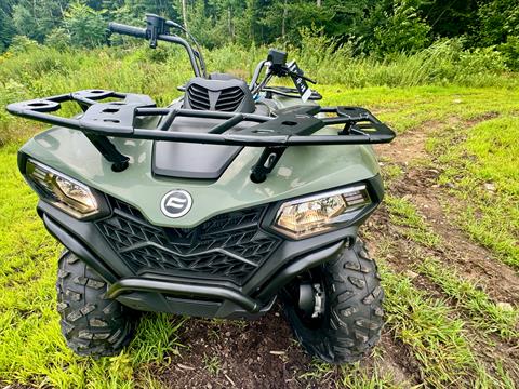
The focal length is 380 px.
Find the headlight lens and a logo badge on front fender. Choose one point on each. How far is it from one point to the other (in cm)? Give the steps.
Headlight lens: pixel (321, 212), depth: about 100.2 cm
Logo badge on front fender: pixel (176, 203), depth: about 94.1 cm
Offset across the image: about 37.2 cm
Depth offset = 100.2 - 94.1 = 6.1 cm
Total distance = sqrt(offset across the image^2 + depth offset^2) = sqrt(37.2^2 + 6.1^2) = 37.7 cm
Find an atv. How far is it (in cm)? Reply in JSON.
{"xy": [209, 203], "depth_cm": 94.0}
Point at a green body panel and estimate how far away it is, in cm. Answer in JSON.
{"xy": [202, 192], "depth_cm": 95.7}
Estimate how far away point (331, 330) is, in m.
1.21
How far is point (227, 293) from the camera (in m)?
0.97
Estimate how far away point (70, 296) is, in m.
1.18
